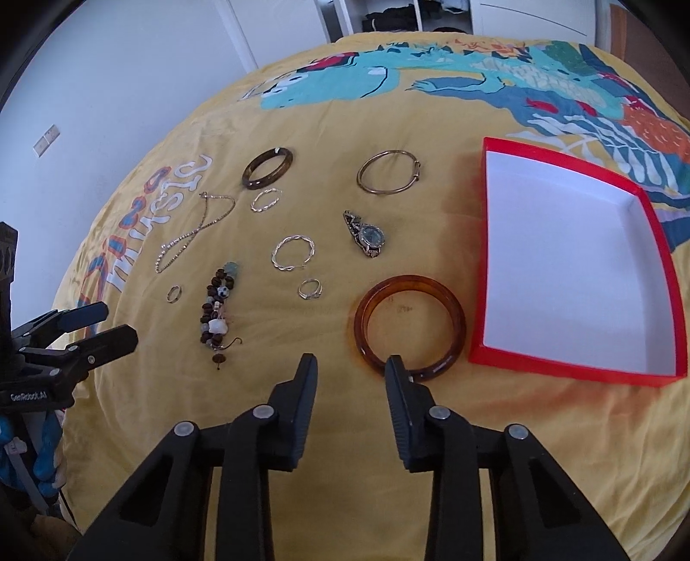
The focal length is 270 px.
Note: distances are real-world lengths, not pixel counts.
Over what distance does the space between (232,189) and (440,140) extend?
270mm

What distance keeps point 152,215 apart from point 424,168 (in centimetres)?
41.7

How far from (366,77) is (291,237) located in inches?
17.62

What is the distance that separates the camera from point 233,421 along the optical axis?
0.232ft

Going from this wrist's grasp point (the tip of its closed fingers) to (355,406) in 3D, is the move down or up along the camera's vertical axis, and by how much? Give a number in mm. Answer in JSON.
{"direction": "down", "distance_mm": 35}

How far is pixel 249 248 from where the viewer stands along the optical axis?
0.804ft

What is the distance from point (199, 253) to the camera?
259mm

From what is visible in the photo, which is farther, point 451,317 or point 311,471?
point 451,317

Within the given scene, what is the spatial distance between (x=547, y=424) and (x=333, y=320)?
17.0 centimetres

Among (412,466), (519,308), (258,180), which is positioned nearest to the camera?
(412,466)

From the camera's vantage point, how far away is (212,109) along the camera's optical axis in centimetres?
58.3

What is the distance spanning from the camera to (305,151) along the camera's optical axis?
308 mm

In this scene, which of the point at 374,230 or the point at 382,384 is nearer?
the point at 382,384

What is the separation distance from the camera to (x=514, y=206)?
0.652 feet

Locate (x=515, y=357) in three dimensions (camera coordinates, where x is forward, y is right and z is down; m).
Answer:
(0.121, 0.089, 0.034)

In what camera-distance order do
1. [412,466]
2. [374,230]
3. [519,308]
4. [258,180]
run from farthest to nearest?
1. [258,180]
2. [374,230]
3. [519,308]
4. [412,466]

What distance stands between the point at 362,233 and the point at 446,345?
0.390 feet

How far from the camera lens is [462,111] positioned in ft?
0.935

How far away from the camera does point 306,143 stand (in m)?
0.317

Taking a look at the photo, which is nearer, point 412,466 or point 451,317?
point 412,466

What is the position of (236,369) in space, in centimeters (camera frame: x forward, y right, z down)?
(18.6, -8.9, 5.8)

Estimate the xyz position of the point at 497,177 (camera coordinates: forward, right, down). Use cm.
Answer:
(21.6, 14.5, -11.6)

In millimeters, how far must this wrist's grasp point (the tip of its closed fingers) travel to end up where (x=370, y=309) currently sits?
65

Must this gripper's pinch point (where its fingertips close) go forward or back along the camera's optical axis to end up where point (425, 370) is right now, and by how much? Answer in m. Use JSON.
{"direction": "forward", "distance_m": 0.029}

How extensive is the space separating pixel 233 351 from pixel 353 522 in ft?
0.507

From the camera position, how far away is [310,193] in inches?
10.50

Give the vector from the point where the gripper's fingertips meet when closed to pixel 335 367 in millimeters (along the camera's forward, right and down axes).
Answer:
(45, -11, 13)
